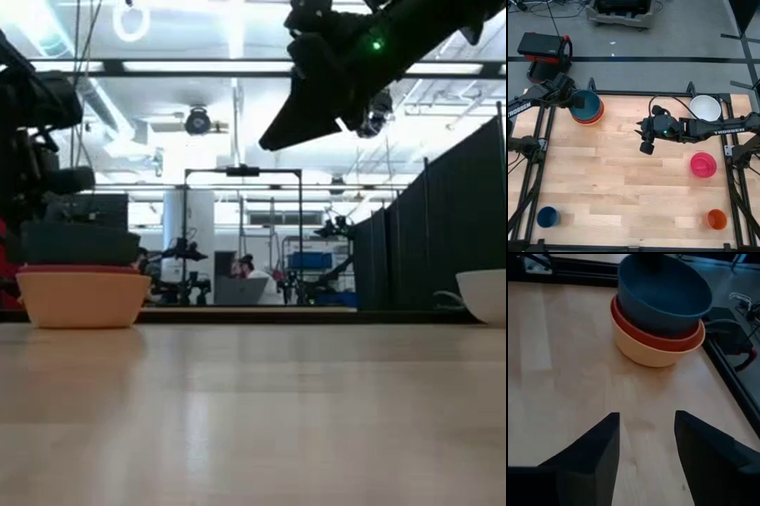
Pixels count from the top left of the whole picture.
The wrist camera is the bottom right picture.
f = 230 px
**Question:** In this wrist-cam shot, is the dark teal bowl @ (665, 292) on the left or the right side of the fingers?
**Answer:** Should be right.

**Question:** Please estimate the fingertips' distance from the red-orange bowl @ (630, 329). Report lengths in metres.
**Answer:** Estimated at 0.27 metres.

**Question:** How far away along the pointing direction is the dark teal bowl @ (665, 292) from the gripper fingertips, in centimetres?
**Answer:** The dark teal bowl @ (665, 292) is 34 centimetres ahead.

